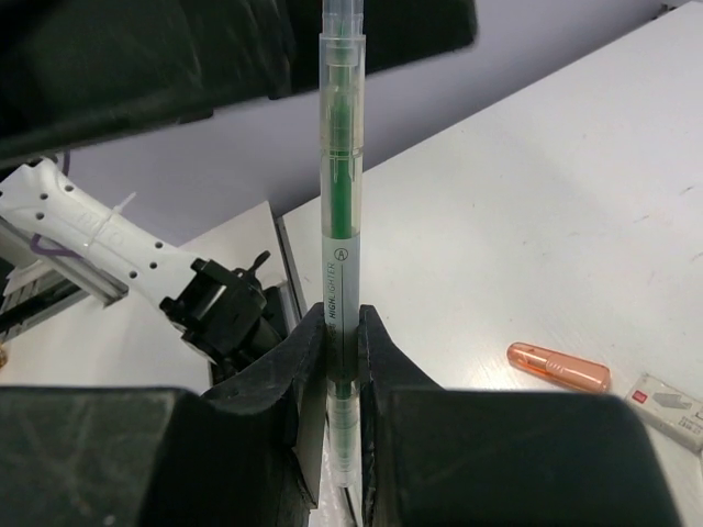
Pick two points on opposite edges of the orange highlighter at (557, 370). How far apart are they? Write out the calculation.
True size ≈ 2.5 cm
Endpoints: (554, 381), (562, 353)
Size in the image = √((562 − 554)² + (381 − 353)²) = 29 px
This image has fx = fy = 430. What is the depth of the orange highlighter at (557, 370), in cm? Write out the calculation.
Distance from the camera = focal length × true size ÷ size in the image = 430 × 2.5 ÷ 29 = 37.1 cm
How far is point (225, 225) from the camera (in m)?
0.714
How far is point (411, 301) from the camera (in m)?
0.488
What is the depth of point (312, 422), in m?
0.100
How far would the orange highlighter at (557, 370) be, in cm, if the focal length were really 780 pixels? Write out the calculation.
Distance from the camera = focal length × true size ÷ size in the image = 780 × 2.5 ÷ 29 = 67.2 cm
